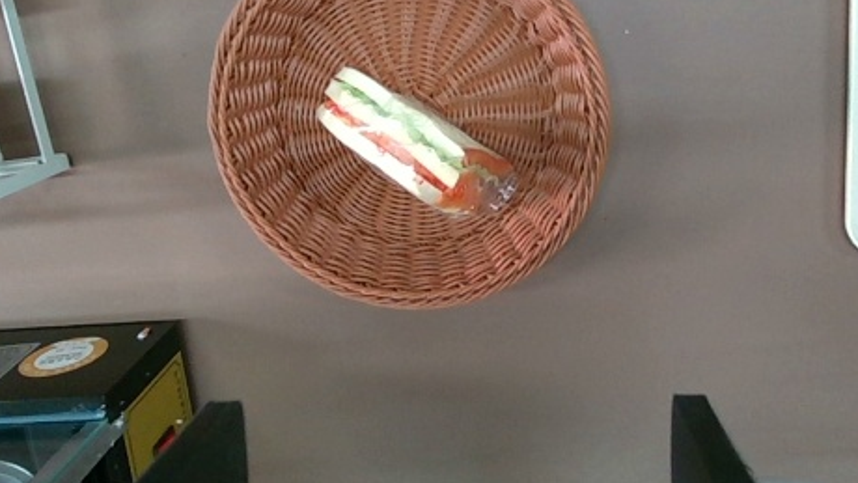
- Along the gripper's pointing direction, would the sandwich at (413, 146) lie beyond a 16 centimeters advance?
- yes
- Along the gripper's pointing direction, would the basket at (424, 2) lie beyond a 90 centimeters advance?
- no
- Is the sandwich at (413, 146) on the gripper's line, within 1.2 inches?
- no
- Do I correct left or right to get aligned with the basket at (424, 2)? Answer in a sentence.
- Relative to the end effector, the basket at (424, 2) falls on the left.
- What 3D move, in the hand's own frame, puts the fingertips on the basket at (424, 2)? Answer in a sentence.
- Measured from the fingertips in the gripper's frame, the basket at (424, 2) lies 4.9 centimeters left, 9.3 centimeters up and 41.2 centimeters forward.
